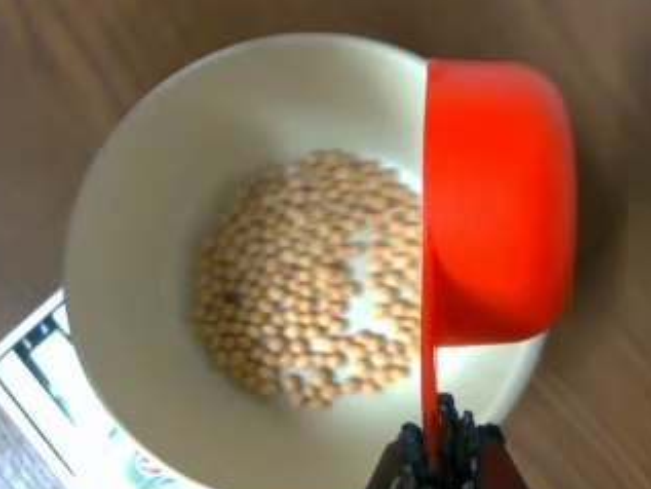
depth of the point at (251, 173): 30.3 centimeters.
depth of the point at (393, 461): 8.9 centimeters.
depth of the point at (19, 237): 35.5 centimeters.
